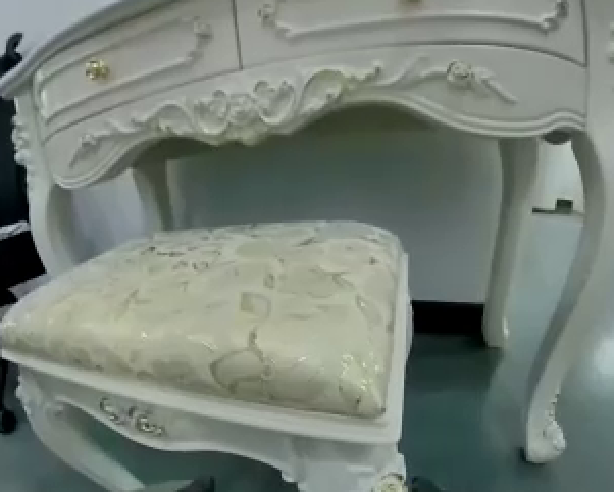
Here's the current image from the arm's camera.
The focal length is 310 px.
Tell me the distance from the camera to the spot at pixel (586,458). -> Roughly 36.8 cm.
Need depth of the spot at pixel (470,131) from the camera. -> The camera is 31.8 cm from the spot at pixel (470,131).
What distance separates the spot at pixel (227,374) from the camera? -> Somewhere near 13.5 cm.
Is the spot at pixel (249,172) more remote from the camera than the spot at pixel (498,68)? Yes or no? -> yes
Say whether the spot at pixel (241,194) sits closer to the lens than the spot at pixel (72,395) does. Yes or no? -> no
